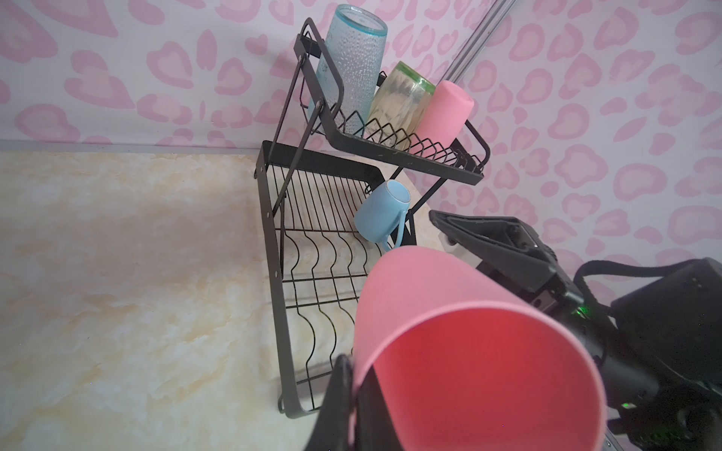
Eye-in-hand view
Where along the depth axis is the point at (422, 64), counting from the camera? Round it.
64 cm

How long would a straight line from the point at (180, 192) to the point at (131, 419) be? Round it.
28 cm

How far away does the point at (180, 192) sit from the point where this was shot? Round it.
40 cm

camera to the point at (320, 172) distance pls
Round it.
57 cm

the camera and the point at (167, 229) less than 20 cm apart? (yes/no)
No

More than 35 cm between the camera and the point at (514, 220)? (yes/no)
No

